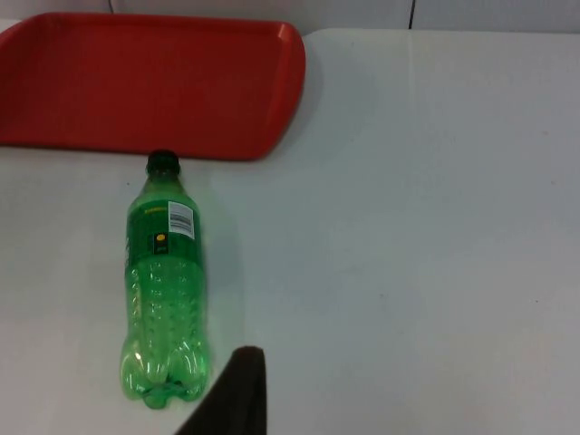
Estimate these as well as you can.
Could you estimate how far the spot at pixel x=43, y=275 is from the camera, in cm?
48.7

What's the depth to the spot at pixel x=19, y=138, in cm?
59.7

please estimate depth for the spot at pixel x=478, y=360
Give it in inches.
16.8

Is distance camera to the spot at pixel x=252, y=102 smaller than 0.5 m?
No

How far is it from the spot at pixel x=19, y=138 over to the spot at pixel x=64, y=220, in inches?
5.4

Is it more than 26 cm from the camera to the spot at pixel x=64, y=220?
Yes

